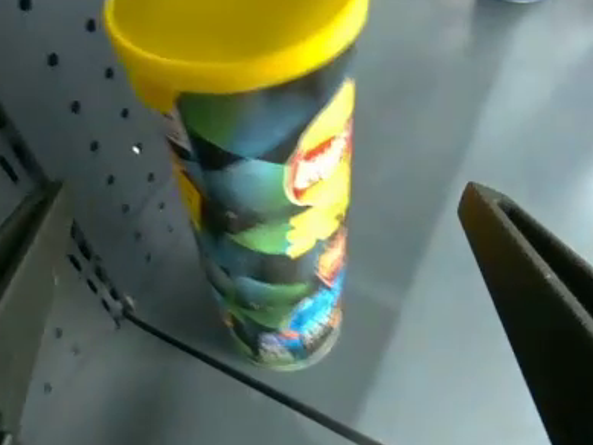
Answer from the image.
Q: The surface at (301, 291) vs the can at (262, 168): is the first one nearer the camera?
A: No
Q: How far is the surface at (273, 374) from me, looking through this camera?
A: The depth is 0.279m.
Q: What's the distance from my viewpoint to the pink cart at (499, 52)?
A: I can't tell, because I don't see any pink cart.
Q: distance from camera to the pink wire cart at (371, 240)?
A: This image doesn't seem to have a pink wire cart in it.
Q: the surface at (500, 41) further than 0.7m from cam
A: No
